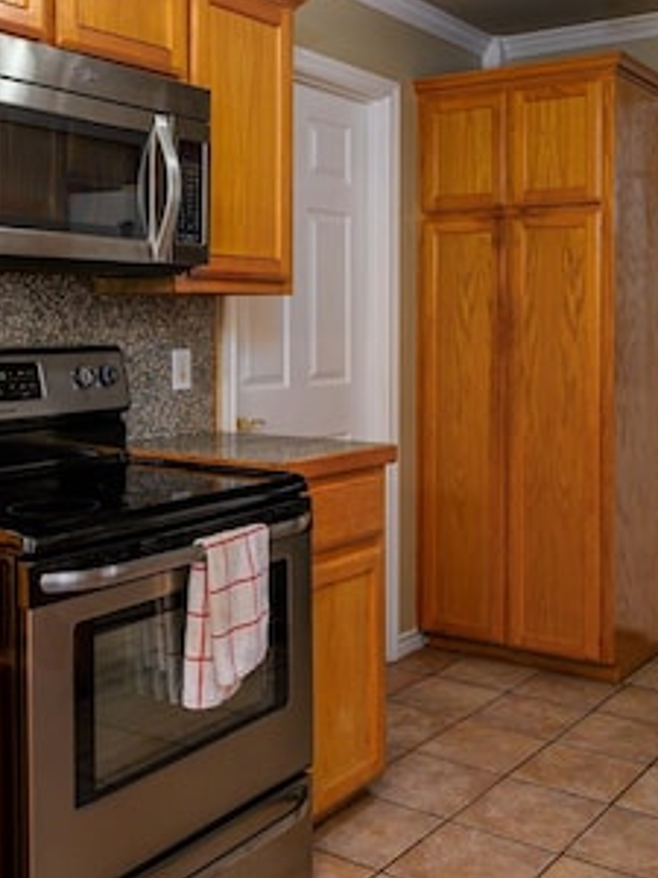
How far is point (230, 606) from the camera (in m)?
2.100
